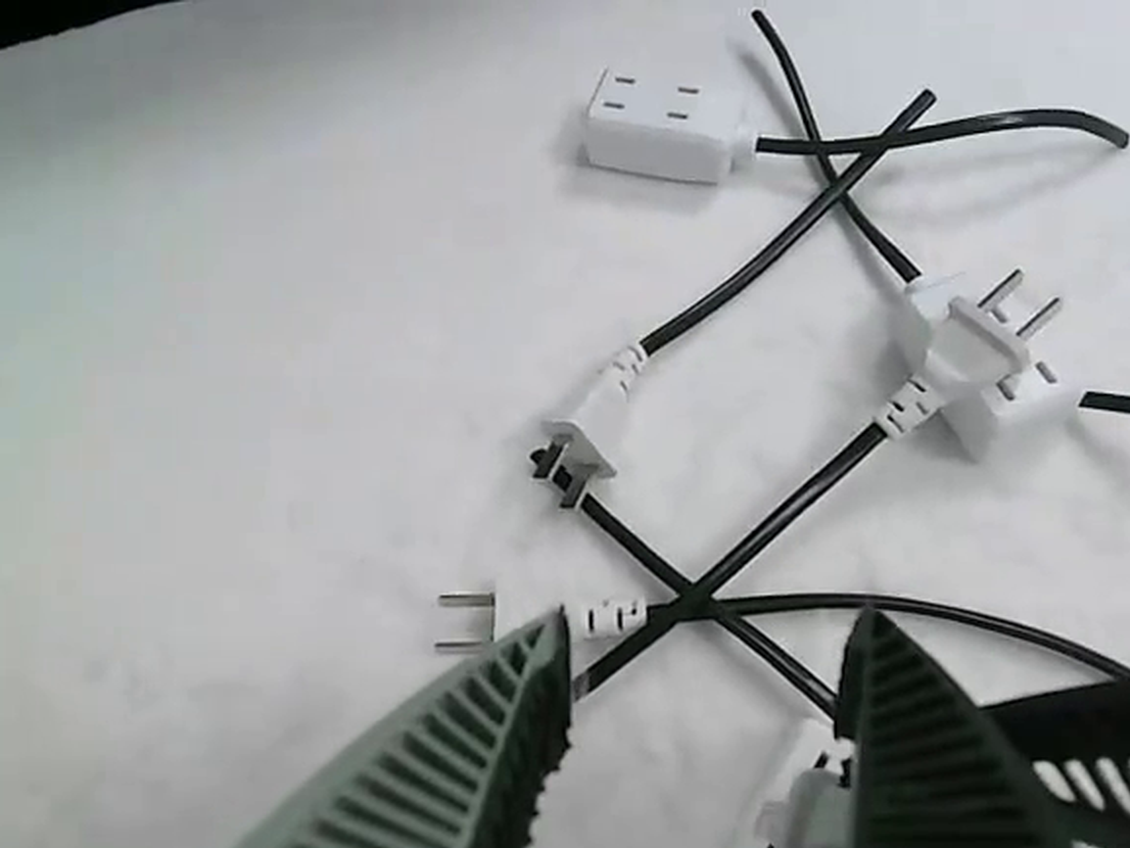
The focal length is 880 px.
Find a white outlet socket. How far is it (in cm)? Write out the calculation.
Pixel: (664, 122)
Edge pixels: (584, 116), (754, 145)
Apparent size = √((754 - 584)² + (145 - 116)²) = 172 px
True size ≈ 5.8 cm
Depth = focal length · true size / apparent size = 880 · 5.8 / 172 = 29.7 cm
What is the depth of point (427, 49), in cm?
35.0
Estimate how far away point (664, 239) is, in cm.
29.3
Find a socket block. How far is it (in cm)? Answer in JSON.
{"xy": [1025, 410], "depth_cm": 23.1}
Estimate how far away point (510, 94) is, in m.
0.333
